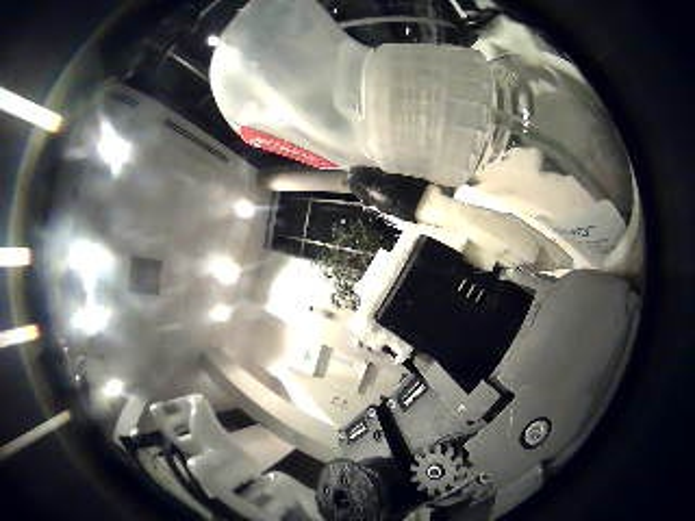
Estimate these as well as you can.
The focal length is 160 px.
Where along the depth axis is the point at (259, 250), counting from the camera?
3.943 m

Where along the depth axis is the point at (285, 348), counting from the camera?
3.571 m

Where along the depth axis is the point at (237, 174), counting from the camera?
2.915 m

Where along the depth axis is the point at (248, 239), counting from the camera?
3.595 m

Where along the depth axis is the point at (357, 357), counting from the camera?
3.116 m

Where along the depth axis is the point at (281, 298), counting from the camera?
3.711 m

